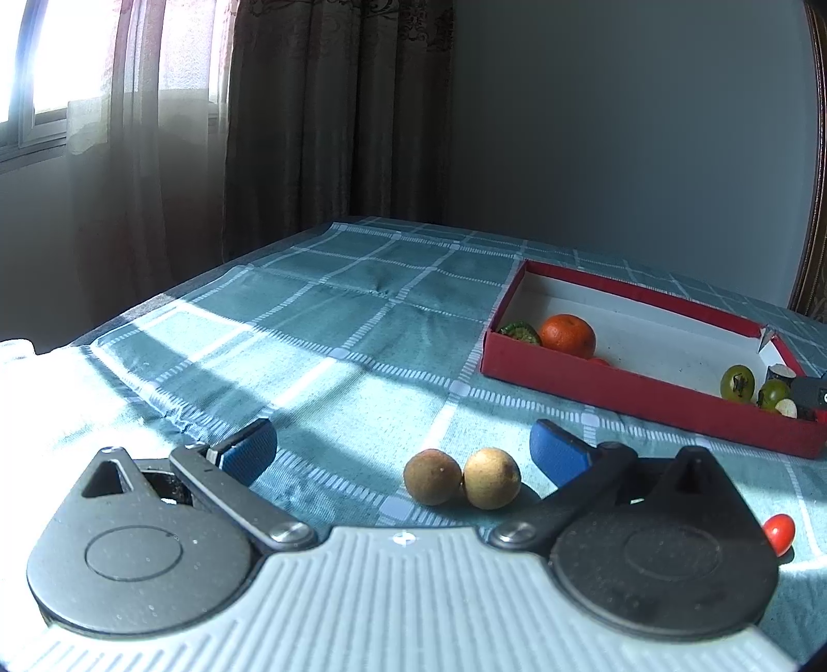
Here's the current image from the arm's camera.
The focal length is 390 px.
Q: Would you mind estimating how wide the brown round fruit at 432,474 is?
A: Roughly 2.5 centimetres.
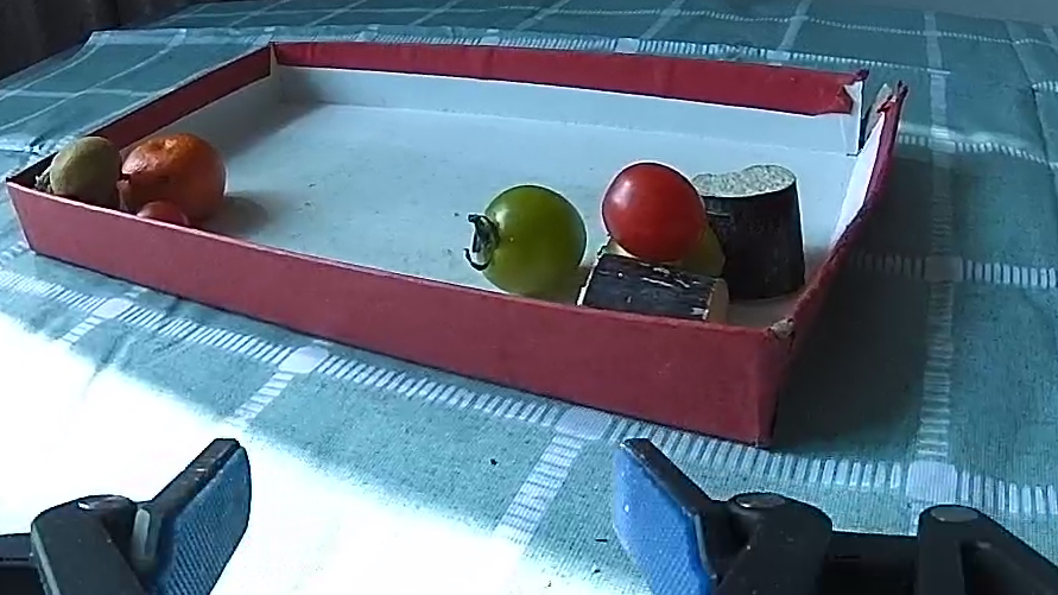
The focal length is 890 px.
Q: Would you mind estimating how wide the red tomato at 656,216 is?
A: Roughly 2.7 centimetres.
